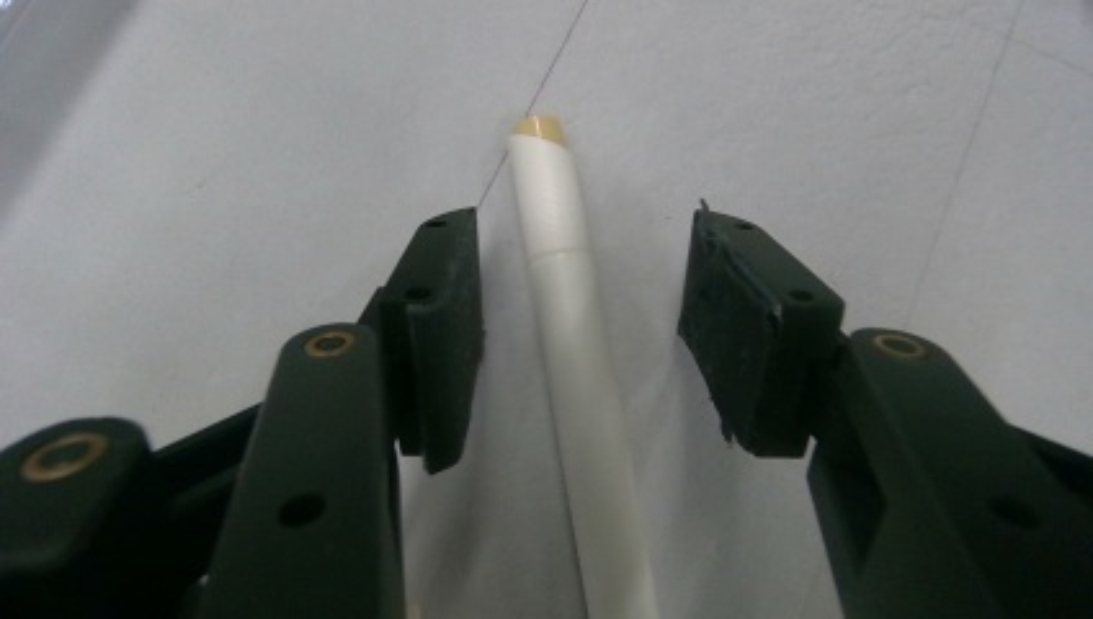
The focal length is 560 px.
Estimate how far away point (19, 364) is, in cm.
10.7
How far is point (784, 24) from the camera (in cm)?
12.8
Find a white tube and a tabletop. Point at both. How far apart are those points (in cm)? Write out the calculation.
White tube: pixel (581, 388), depth ≈ 10.7 cm
Tabletop: pixel (903, 156), depth ≈ 12.4 cm
Difference in the image plane ≈ 8.8 cm
Depth difference = 12.4 − 10.7 = 1.7 cm
Total distance = √(difference in the image plane² + depth difference²) = √(8.8² + 1.7²) = 9.0 cm
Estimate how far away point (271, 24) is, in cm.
12.1
